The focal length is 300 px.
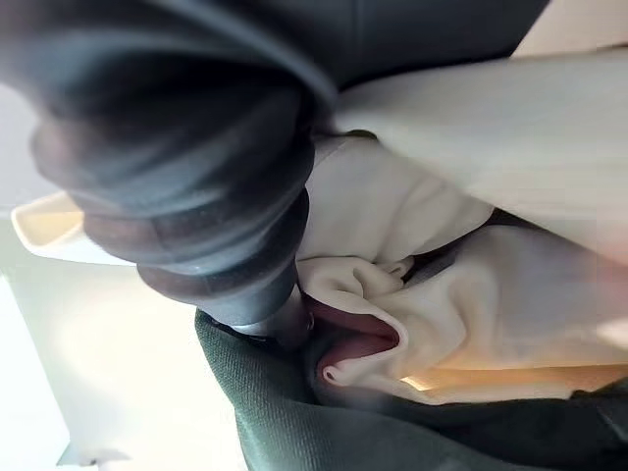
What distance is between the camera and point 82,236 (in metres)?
0.086

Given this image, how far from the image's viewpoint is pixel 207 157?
0.053 meters

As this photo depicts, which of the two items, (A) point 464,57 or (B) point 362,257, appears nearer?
(A) point 464,57

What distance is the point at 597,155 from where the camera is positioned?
7.3 cm

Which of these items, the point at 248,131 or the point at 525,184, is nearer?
the point at 248,131

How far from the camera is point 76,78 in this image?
0.143 feet

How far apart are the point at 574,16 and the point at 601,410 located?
18.7cm

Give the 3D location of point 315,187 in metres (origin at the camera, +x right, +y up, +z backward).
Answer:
(0.002, 0.016, -0.080)

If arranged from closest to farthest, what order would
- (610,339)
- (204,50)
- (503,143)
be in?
(204,50)
(503,143)
(610,339)

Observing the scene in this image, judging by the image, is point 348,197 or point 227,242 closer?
point 227,242

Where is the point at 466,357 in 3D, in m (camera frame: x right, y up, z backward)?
(0.058, -0.040, -0.107)

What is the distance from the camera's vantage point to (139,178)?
5.2cm

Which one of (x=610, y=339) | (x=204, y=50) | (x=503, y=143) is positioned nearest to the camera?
(x=204, y=50)

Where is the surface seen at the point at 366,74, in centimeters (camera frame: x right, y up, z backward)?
(1.3, 3.8, -6.5)

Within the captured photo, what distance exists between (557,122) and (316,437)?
0.092 metres

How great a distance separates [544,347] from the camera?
0.104 meters

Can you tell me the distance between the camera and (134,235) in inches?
2.38

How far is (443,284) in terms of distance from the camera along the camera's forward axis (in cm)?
10.3

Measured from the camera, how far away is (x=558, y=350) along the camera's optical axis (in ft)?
0.341

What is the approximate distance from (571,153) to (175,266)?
9.9cm

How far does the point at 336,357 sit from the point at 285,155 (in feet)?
0.198

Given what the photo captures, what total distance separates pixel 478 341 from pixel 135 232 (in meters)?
0.113

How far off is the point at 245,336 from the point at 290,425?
0.025 metres
